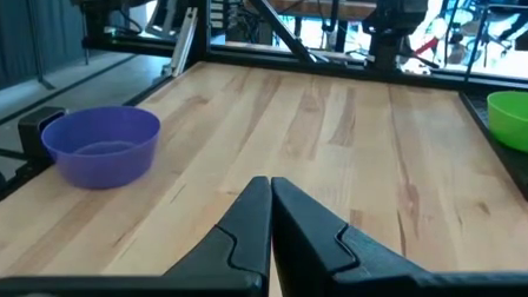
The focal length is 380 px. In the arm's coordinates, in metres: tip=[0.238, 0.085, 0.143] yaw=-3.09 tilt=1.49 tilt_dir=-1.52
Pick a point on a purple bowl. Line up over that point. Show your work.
Purple bowl: pixel (100, 144)
Going straight down, the gripper lands: below the image
Gap right in the image ~ -0.180 m
Gap up in the image ~ 0.313 m
Image right, in the arm's axes = (cos(yaw), sin(yaw)) = (cos(-3.09), sin(-3.09)) = (-0.999, -0.052)
Image up, in the arm's axes = (-sin(yaw), cos(yaw)) = (0.052, -0.999)
Move = gap right * image right + gap up * image up = -0.180 * (-0.999, -0.052) + 0.313 * (0.052, -0.999) = (0.196, -0.303) m
Target = tip + move = (0.238, 0.085) + (0.196, -0.303) = (0.434, -0.218) m
Distance to move = sqrt(0.196**2 + (-0.303)**2) = 0.361 m
Lined up to begin with (within 0.02 m)? 0.361 >= 0.02, so no
